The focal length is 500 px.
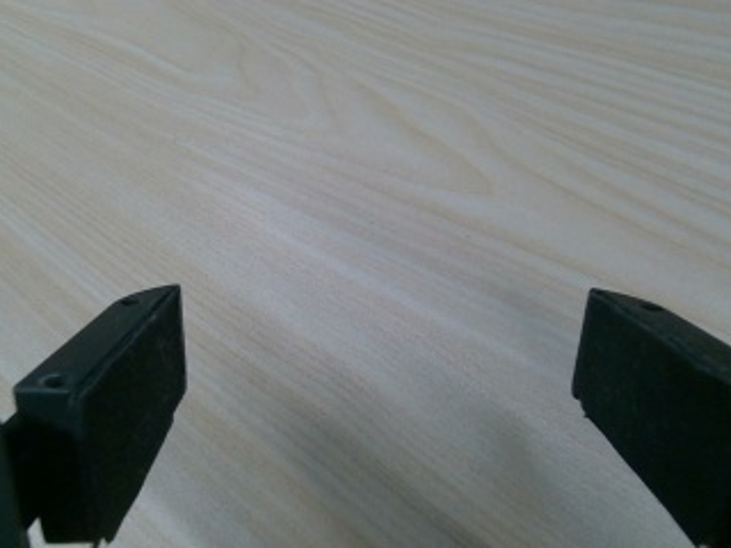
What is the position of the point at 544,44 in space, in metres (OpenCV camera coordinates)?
(0.068, -0.088, 0.195)

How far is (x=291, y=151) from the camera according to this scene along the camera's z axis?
0.172 metres

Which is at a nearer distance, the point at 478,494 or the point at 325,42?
the point at 478,494

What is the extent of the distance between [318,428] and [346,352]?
0.070ft

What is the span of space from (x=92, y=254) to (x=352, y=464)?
0.104 metres

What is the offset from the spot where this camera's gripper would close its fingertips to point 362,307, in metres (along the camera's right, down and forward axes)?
(-0.002, 0.003, 0.029)

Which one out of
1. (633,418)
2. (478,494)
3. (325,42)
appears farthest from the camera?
(325,42)

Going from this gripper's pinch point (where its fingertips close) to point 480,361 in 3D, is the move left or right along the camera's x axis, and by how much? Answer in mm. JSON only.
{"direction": "right", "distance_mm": 29}

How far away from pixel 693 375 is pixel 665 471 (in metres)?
0.016

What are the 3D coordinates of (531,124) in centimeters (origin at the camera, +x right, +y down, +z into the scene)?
(5.7, -5.2, 17.5)

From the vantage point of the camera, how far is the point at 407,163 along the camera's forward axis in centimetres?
16.8

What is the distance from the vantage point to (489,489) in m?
0.117

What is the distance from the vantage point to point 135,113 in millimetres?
184

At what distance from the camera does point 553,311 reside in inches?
5.51

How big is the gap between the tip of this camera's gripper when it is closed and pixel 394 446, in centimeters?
3.8

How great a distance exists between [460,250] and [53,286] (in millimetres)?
125

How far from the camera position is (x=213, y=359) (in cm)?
13.5

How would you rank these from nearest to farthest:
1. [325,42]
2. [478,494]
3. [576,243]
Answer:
[478,494] → [576,243] → [325,42]

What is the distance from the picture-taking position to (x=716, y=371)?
0.068 meters

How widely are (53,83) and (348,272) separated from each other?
6.05 inches

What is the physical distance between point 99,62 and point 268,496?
0.187 metres

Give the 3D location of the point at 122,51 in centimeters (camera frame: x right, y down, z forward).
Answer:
(-10.3, -9.5, 20.3)

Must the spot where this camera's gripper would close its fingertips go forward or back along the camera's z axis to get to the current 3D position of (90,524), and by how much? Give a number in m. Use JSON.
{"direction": "back", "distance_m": 0.050}

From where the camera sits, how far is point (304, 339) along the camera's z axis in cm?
13.7

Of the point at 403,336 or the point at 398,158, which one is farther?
the point at 398,158

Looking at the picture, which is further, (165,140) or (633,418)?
(165,140)

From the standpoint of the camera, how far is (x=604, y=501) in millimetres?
116
